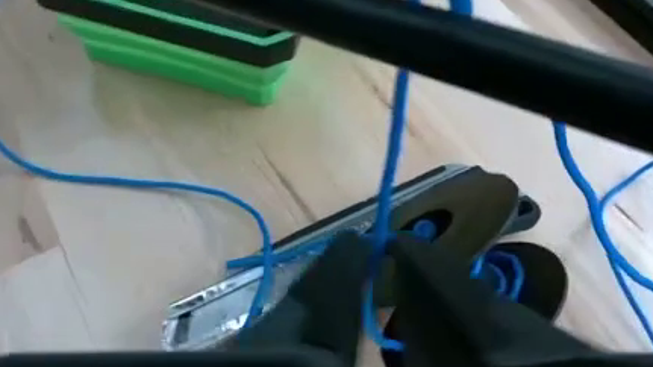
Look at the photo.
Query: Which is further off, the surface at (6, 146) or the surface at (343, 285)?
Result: the surface at (6, 146)
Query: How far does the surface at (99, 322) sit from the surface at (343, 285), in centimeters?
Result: 13.7 centimeters
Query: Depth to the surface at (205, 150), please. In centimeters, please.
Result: 21.6 centimeters
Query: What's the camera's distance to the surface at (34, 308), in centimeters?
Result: 17.8 centimeters
